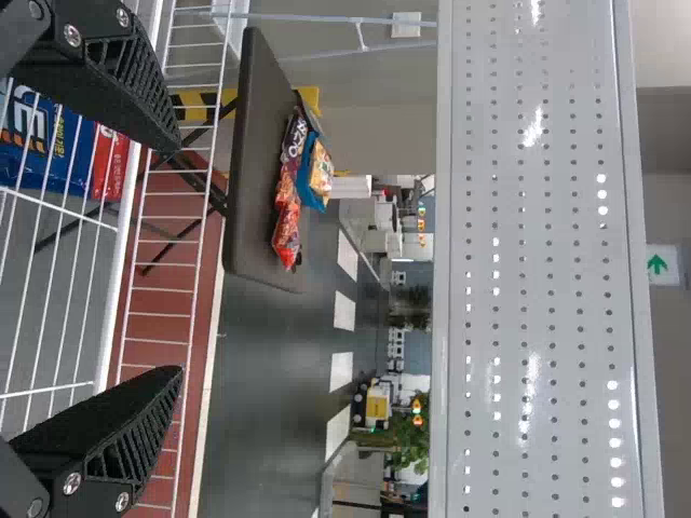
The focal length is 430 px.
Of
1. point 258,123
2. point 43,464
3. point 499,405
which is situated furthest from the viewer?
point 258,123

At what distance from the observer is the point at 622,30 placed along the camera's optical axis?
426mm

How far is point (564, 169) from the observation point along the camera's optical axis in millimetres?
409

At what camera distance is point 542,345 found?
380 mm

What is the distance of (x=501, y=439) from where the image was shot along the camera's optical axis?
1.209 feet

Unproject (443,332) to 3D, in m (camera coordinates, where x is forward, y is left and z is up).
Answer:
(0.393, -0.086, -0.071)

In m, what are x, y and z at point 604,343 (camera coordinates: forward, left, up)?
(0.374, -0.225, -0.078)

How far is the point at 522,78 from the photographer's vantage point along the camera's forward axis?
43.1 centimetres

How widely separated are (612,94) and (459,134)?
0.154m

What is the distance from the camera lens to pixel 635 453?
35.2 cm

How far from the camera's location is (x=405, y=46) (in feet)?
5.444

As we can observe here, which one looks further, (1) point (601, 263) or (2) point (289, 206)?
(2) point (289, 206)

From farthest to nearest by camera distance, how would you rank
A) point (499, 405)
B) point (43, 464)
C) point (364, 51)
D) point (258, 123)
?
point (364, 51), point (258, 123), point (499, 405), point (43, 464)

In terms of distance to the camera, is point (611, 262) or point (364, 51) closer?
point (611, 262)

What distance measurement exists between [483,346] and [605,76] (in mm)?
297

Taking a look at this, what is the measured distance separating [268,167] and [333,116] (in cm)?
60.9

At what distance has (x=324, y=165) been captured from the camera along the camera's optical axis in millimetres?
1681

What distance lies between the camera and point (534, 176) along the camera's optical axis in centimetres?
41.2

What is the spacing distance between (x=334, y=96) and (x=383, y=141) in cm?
37.0

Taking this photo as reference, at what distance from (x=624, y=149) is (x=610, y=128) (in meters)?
0.024

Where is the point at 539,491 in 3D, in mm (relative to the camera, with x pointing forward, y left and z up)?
(355, -159, -199)

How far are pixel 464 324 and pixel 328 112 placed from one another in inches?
63.73
